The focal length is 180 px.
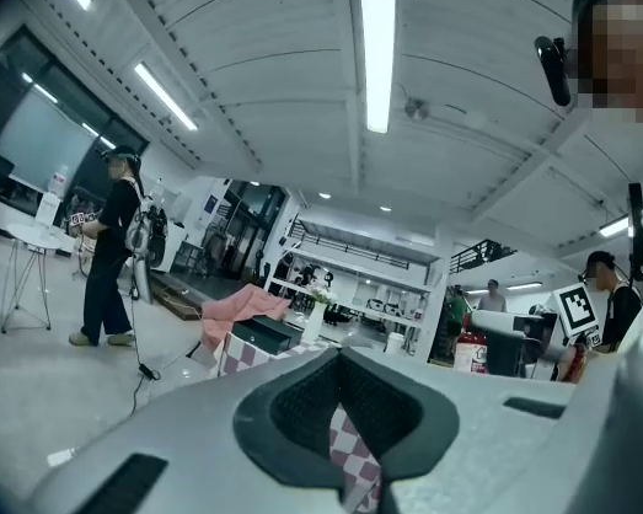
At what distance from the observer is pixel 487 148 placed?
1369 mm

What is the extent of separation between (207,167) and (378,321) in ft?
24.514

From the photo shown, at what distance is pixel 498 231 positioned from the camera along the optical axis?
7.585ft

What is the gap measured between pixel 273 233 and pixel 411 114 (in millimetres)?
7901

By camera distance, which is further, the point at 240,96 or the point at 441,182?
the point at 441,182

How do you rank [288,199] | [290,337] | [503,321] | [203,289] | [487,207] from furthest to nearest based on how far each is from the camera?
[288,199]
[203,289]
[487,207]
[290,337]
[503,321]

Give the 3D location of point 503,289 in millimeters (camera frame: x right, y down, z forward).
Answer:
(5250, 954, 3955)

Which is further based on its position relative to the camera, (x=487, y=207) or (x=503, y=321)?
(x=487, y=207)

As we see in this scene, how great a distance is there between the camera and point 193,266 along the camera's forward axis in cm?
461.7

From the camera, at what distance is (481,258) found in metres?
5.197

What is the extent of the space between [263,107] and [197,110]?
51.13 inches

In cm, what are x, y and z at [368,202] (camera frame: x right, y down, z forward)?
(76.3, -90.7, 293.2)

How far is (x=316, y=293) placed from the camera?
1142 millimetres

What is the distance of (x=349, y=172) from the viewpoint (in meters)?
2.808

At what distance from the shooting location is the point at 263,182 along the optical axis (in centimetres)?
348.8

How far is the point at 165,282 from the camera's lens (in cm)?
307.3

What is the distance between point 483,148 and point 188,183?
219.97 inches

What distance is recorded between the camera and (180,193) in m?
3.449

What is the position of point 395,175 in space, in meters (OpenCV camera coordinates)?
(1.066, -1.204, 2.464)

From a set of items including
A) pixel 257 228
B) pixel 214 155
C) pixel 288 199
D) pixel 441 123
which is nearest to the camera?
pixel 441 123

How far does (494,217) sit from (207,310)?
4.076 m

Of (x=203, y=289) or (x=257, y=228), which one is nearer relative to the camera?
(x=203, y=289)

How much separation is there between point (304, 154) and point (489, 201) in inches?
111.42
